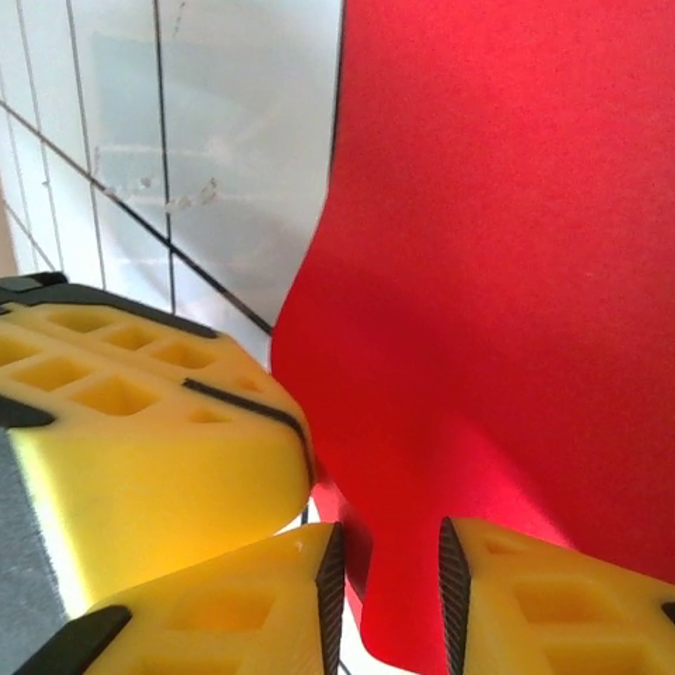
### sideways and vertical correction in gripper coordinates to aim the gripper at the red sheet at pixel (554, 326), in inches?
right: 1.0; up: 1.4

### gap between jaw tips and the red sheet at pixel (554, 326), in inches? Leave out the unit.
1.8

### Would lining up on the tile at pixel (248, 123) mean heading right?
no

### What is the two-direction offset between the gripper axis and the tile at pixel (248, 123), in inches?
left: 1.5; up: 2.3

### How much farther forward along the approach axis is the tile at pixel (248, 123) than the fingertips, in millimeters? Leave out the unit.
90

